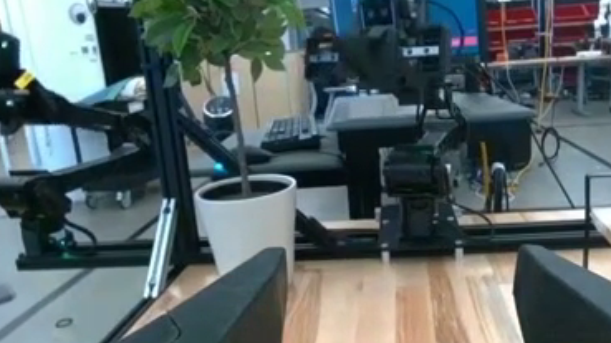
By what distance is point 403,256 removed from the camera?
788 mm

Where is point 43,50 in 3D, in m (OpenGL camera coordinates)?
(-1.779, 0.826, -3.844)

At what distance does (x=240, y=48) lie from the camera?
64.9cm

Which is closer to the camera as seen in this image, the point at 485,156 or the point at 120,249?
the point at 120,249

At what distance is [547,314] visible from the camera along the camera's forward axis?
0.285ft

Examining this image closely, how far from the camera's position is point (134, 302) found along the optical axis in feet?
2.409

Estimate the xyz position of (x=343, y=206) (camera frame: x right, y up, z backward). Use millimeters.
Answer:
(90, -80, -1230)

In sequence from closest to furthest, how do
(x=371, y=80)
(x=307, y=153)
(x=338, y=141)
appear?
(x=371, y=80), (x=338, y=141), (x=307, y=153)

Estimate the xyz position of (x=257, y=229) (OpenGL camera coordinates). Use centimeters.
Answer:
(-5.8, -7.2, -67.4)

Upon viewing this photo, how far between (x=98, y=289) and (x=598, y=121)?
17.082 feet

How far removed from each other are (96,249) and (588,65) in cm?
487.8

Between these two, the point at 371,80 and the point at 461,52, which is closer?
the point at 371,80

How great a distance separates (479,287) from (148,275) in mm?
449

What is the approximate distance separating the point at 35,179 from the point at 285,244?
42.7cm

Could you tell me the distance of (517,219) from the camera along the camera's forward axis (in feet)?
2.877

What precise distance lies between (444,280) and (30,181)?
2.097 feet

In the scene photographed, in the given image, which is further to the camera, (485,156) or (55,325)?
(485,156)

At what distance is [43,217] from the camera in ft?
2.881

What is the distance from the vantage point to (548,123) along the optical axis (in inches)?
193.78

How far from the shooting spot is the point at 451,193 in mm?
790

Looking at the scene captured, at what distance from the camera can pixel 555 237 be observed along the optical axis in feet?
2.464

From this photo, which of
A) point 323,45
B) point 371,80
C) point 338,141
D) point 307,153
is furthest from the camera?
point 307,153

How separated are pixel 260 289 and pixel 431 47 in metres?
0.554
